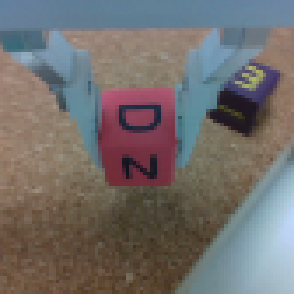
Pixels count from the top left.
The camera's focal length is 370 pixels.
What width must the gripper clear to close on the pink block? approx. 33mm
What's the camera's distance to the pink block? approx. 171mm
